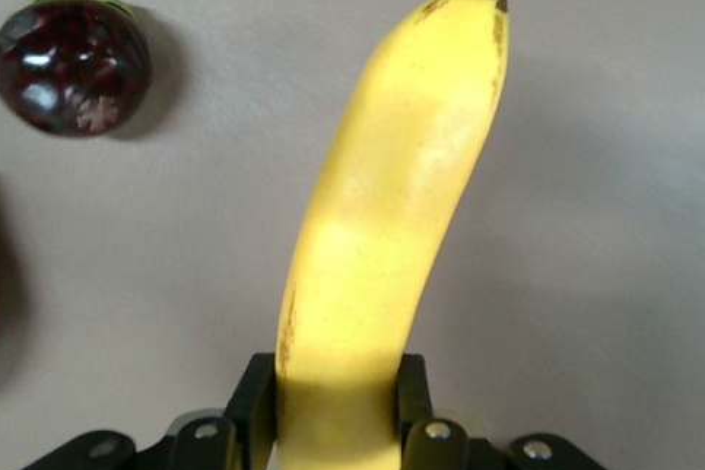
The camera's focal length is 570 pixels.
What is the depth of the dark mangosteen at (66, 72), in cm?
23.8
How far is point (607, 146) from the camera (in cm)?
26.2
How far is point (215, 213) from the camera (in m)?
0.276
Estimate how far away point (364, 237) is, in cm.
12.6
